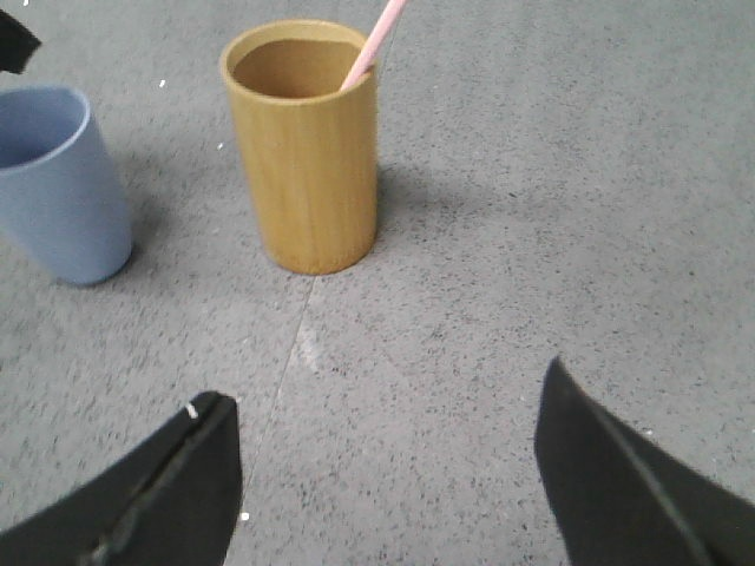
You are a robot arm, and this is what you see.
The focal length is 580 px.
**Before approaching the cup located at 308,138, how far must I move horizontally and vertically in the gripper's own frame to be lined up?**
left 38 mm, then up 30 mm

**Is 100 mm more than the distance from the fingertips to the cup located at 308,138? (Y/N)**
N

